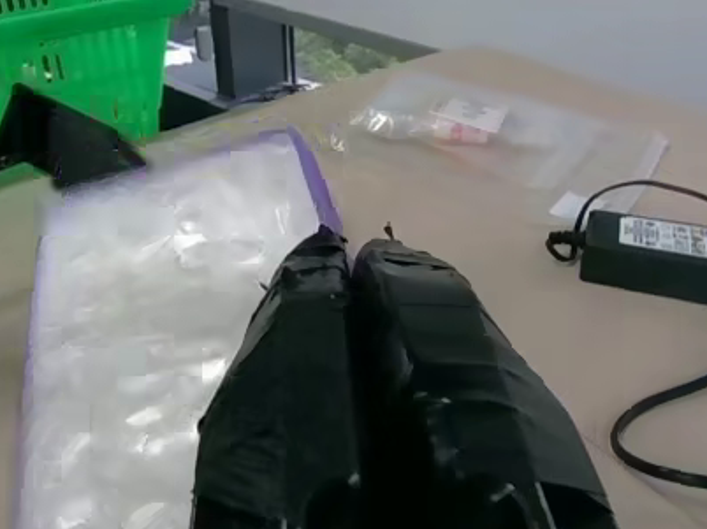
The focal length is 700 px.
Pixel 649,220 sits 398 millimeters from the camera.
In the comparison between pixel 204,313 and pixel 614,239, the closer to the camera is pixel 204,313.
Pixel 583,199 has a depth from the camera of 464 millimeters.
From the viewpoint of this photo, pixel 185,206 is 140 millimeters away.
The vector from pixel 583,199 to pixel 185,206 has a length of 372 millimeters.
